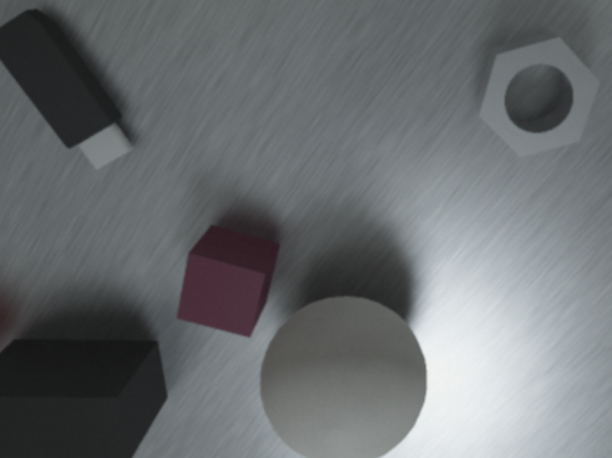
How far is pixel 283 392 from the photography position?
0.210m

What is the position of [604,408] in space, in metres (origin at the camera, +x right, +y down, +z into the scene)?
(0.117, 0.071, 0.250)

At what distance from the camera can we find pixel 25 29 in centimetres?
22.4

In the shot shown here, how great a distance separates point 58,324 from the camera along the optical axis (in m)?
0.274

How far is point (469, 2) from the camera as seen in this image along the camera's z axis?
206 millimetres

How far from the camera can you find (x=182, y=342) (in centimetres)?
26.9

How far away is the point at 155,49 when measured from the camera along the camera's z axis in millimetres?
229

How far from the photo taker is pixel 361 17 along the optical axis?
0.213m

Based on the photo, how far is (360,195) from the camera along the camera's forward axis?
0.235 meters

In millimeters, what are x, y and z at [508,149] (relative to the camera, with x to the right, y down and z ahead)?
(68, -27, 220)
